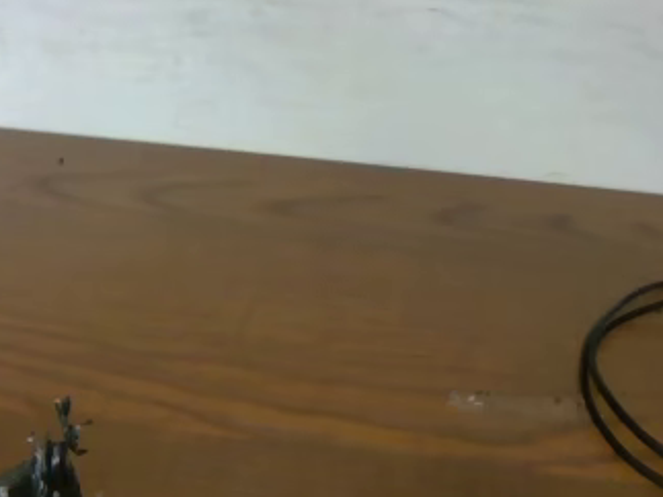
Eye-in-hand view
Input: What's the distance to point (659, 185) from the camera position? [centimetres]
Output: roughly 57.2 cm
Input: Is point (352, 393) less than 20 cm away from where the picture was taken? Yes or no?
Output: no
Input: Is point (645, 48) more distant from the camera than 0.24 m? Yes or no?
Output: yes
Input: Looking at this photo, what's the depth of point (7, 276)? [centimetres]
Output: roughly 44.7 cm
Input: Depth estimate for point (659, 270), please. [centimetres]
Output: roughly 46.1 cm
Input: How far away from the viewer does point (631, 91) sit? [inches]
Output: roughly 21.1 in
